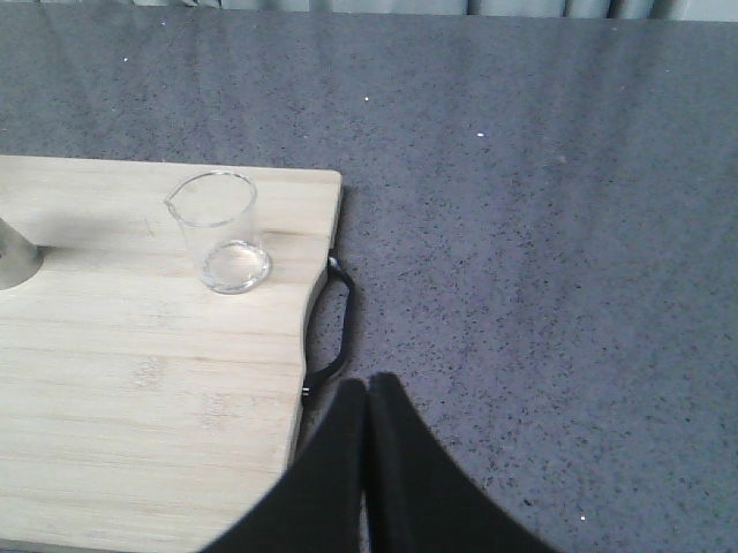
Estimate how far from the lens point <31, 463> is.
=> Estimated at 0.274 m.
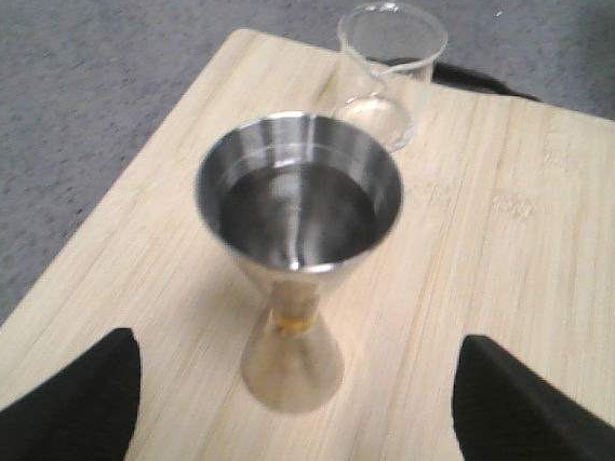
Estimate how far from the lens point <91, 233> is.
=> Estimated at 0.244 m.
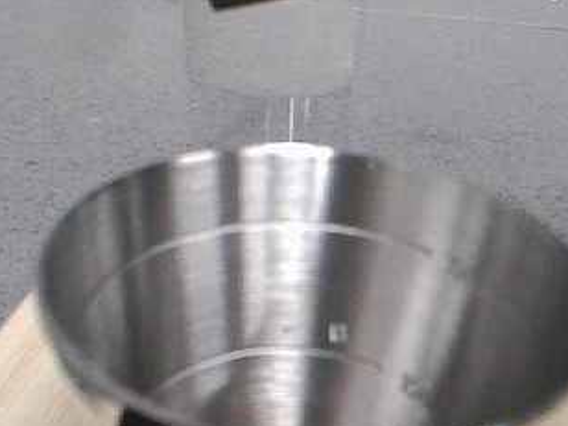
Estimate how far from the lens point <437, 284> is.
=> Estimated at 0.098 m.
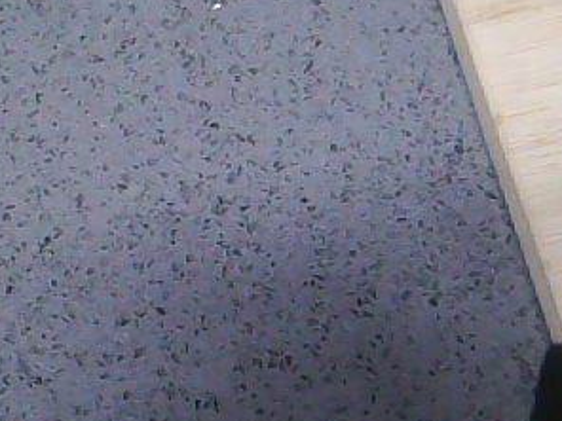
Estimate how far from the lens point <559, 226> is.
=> Estimated at 0.254 m.
